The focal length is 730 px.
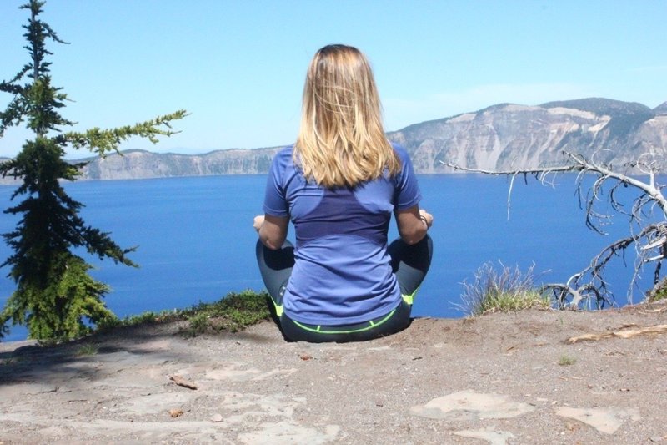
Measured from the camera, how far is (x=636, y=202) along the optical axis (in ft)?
31.0

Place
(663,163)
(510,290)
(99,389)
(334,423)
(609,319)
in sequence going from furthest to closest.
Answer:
(663,163), (510,290), (609,319), (99,389), (334,423)

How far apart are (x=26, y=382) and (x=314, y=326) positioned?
1745mm

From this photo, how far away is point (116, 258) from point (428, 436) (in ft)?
37.6

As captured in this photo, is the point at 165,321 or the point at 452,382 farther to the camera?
the point at 165,321

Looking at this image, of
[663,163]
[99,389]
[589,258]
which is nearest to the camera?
[99,389]

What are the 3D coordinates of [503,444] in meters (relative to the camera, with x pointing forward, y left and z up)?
(3.02, -0.71, -0.92)

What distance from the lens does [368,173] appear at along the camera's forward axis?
445cm

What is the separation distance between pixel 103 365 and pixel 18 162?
9.09 m

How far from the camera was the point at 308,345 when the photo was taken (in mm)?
4785

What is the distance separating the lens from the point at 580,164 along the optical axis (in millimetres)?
9227

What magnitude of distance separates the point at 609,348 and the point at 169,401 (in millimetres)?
2628

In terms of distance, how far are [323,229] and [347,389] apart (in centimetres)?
114

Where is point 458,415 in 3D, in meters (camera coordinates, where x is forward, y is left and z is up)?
(3.39, -0.59, -0.90)

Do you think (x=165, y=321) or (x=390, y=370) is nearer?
(x=390, y=370)

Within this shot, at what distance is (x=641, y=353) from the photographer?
169 inches

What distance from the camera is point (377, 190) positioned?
4.51m

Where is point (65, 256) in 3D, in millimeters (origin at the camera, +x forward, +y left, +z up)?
(12555, 4636, -591)

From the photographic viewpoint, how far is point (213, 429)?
10.7 feet

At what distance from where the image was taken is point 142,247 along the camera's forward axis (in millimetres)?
59625

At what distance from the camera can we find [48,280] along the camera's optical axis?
12477 millimetres

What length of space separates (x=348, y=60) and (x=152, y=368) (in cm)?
220

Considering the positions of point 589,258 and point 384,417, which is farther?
point 589,258
